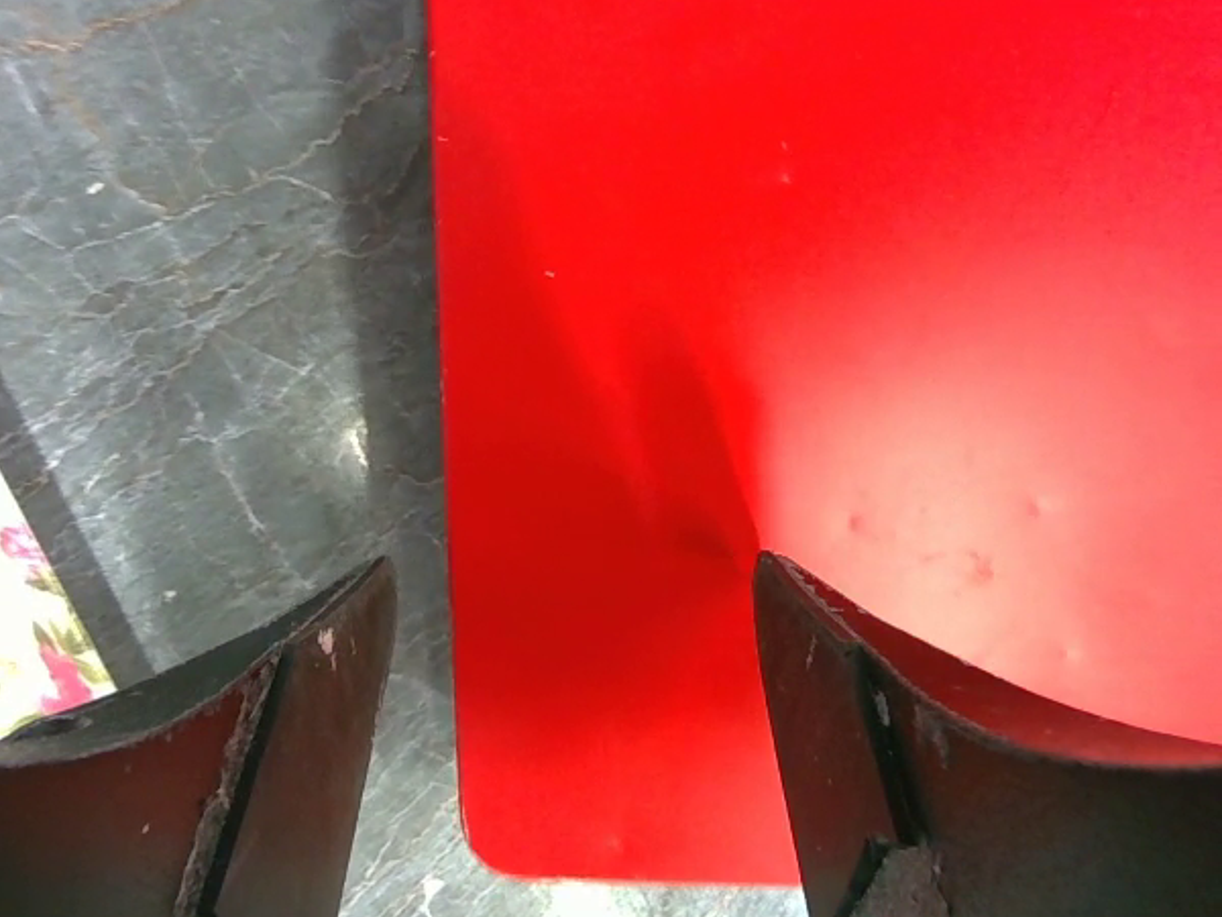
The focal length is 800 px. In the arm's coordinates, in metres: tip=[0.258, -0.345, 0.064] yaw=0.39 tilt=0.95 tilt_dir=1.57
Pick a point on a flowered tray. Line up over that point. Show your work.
Flowered tray: pixel (7, 653)
Going straight down, the gripper lands at: (541, 568)
Error right in the picture ≈ -0.095 m
Error up in the picture ≈ -0.014 m
Picture right, in the arm's axes = (cos(yaw), sin(yaw)) = (cos(0.39), sin(0.39)) = (0.925, 0.380)
Picture up, in the arm's axes = (-sin(yaw), cos(yaw)) = (-0.380, 0.925)
Move = error right × picture right + error up × picture up = -0.095 × (0.925, 0.380) + (-0.014) × (-0.380, 0.925) = (-0.083, -0.049) m
New position = tip + move = (0.258, -0.345) + (-0.083, -0.049) = (0.175, -0.394) m
Distance to move = √((-0.083)² + (-0.049)²) = 0.096 m
Lined up to begin with (within 0.02 m)? 0.096 ≥ 0.02, so no
